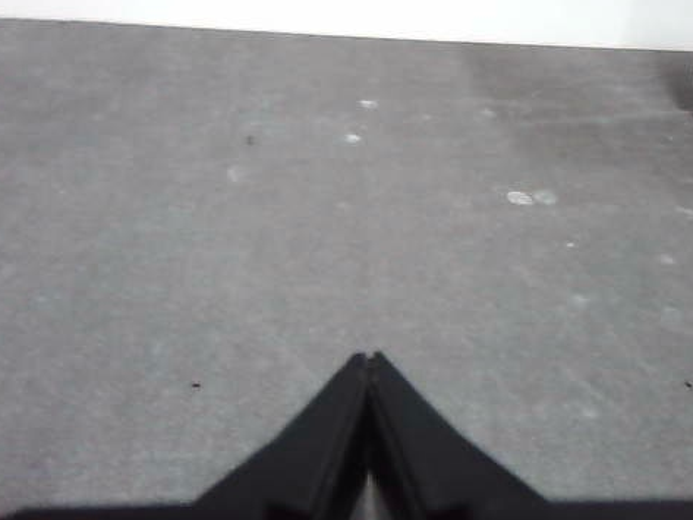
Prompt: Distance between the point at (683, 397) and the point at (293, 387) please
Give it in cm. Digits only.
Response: 17.1

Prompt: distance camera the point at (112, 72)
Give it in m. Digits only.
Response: 0.577

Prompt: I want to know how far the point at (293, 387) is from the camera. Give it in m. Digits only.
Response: 0.287

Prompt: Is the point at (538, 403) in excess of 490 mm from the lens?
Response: No.

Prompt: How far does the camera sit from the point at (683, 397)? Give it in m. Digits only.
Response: 0.292

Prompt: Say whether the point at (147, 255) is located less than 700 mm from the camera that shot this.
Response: Yes.

